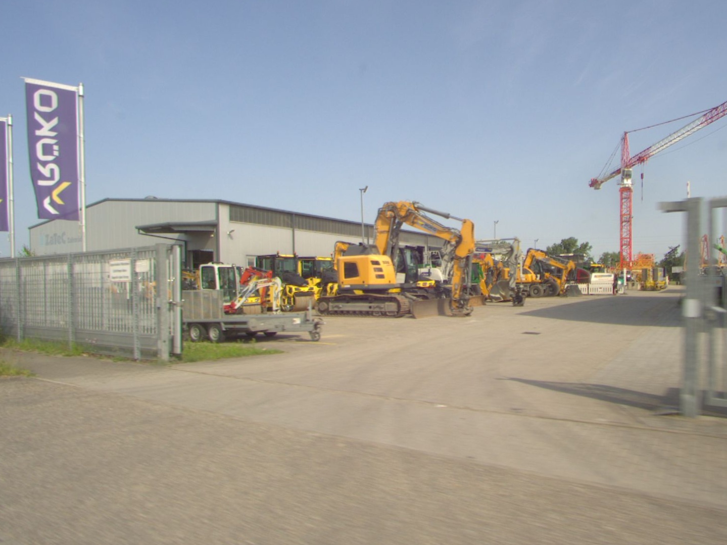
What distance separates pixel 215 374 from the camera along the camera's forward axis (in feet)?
26.6

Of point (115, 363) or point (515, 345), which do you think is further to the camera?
point (515, 345)

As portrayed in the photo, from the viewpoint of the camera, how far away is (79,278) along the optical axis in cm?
1183

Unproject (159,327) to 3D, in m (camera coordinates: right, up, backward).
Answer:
(-3.88, -1.02, -9.87)

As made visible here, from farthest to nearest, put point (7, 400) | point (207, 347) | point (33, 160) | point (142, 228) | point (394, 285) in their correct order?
point (142, 228) > point (394, 285) > point (33, 160) > point (207, 347) > point (7, 400)

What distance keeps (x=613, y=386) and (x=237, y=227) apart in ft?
130

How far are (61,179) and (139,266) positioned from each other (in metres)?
4.42

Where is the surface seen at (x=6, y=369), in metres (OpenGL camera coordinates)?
(-5.88, -1.56, -8.75)

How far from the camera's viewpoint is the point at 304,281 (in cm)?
2709

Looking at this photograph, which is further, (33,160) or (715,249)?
(33,160)

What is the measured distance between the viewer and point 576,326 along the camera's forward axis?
15575 mm

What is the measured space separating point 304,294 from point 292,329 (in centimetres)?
1482

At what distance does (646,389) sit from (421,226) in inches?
592

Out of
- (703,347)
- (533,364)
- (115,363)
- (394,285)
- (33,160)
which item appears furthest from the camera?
(394,285)

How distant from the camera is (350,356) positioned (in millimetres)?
9860

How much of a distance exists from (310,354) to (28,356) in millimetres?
5829

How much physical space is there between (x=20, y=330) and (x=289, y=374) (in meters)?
8.57

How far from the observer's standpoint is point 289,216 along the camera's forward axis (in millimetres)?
48292

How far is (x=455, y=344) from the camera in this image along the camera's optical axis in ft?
38.0

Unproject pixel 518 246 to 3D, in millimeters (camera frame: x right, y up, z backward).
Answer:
(8117, 1293, -25355)

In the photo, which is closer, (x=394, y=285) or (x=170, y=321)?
(x=170, y=321)

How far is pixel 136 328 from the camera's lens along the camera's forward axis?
32.6 feet

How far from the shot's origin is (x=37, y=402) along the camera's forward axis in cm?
673
